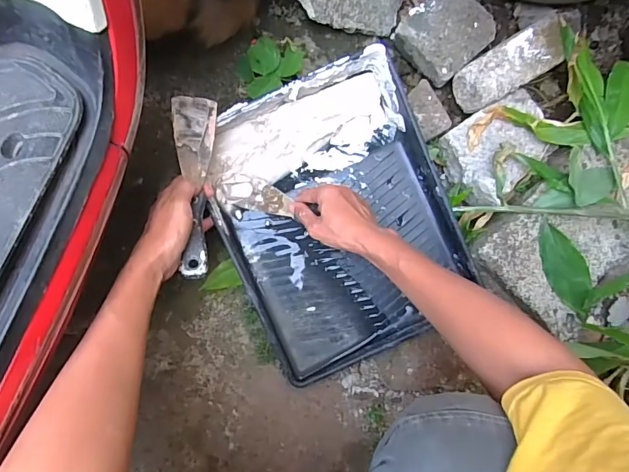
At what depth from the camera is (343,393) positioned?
61.0 cm

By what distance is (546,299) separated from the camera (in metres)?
0.549

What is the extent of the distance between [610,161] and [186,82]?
1.872 feet

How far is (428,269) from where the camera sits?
16.45 inches

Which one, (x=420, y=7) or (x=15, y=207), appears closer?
(x=15, y=207)

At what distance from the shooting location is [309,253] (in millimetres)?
585

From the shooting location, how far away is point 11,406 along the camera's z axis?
287 millimetres

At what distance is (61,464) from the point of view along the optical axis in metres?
0.263

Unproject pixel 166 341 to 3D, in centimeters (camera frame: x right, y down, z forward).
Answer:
(-19.8, 14.2, 58.4)

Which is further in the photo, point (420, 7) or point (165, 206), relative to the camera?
point (420, 7)

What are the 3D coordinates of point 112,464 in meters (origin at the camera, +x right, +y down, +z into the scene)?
(-0.133, 0.151, 0.288)

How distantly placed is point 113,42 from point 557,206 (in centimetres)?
52.3

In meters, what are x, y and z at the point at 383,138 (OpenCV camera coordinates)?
(0.093, -0.132, 0.591)

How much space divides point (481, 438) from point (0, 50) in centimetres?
41.3

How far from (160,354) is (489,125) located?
54.3 cm

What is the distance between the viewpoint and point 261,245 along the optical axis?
58.0 centimetres

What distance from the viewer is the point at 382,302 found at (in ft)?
1.928

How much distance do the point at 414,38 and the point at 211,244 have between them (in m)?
0.402

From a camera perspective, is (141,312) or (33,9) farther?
(141,312)

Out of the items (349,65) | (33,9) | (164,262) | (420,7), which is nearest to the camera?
(33,9)

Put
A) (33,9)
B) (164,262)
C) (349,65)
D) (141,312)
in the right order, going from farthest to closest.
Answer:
1. (349,65)
2. (164,262)
3. (141,312)
4. (33,9)

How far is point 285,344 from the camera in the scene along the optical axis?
0.583 m

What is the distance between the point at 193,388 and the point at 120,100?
410 mm
